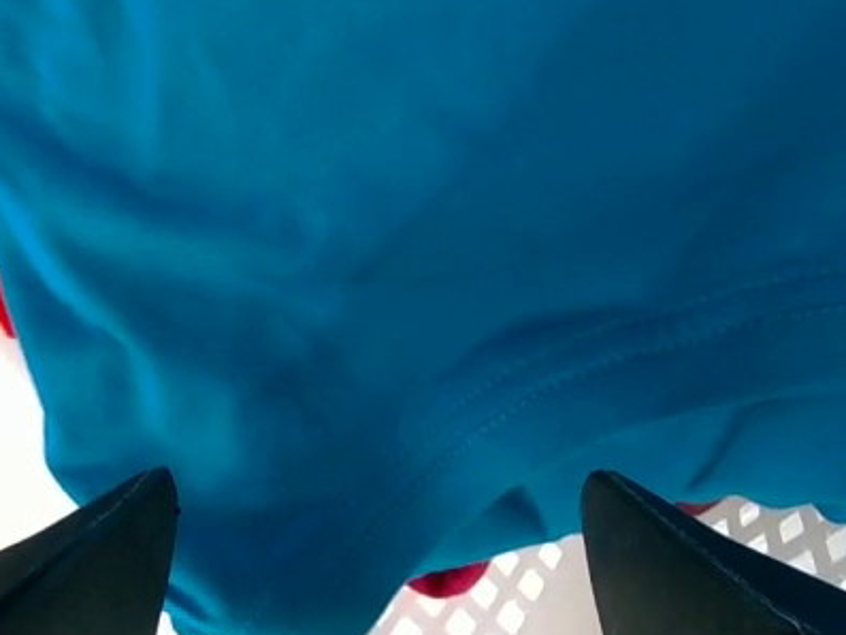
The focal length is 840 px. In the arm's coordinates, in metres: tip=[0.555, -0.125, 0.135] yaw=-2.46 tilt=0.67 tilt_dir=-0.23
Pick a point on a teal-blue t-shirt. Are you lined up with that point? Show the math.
Teal-blue t-shirt: pixel (403, 197)
Spot straight below the gripper: (427, 439)
Error right in the picture ≈ -0.003 m
Error up in the picture ≈ 0.049 m
Picture right, in the arm's axes = (cos(yaw), sin(yaw)) = (cos(-2.46), sin(-2.46)) = (-0.777, -0.630)
Picture up, in the arm's axes = (-sin(yaw), cos(yaw)) = (0.630, -0.777)
Move = error right * picture right + error up * picture up = -0.003 * (-0.777, -0.630) + 0.049 * (0.630, -0.777) = (0.033, -0.036) m
New position = tip + move = (0.555, -0.125) + (0.033, -0.036) = (0.588, -0.161) m
Distance to move = sqrt(0.033^2 + (-0.036)^2) = 0.049 m
Lined up (within 0.02 m)? 0.049 >= 0.02, so no
